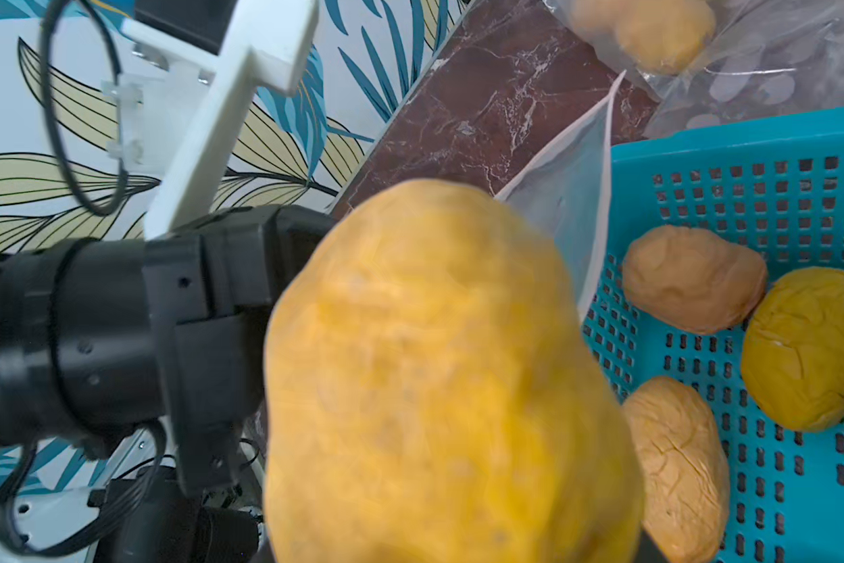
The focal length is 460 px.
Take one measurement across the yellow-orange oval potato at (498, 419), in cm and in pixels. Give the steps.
Real span ≈ 5.6 cm
Edge pixels: (268, 419), (625, 419)
Span in pixels = 625 - 268 = 357 px
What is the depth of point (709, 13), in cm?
38.0
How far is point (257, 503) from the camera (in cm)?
43.6
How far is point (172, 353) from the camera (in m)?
0.115
